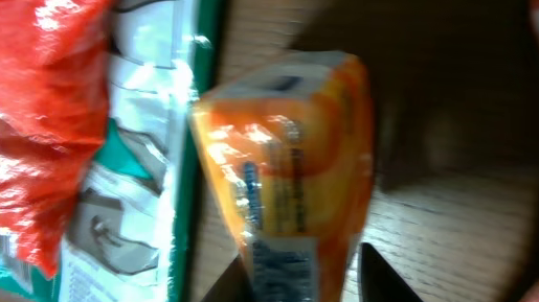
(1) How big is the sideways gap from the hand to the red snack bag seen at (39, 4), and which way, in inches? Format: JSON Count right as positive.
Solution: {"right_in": -2.2}
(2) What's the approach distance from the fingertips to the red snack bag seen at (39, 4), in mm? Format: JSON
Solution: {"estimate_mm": 6}
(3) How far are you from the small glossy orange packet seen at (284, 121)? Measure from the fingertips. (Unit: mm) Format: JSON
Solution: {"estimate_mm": 52}
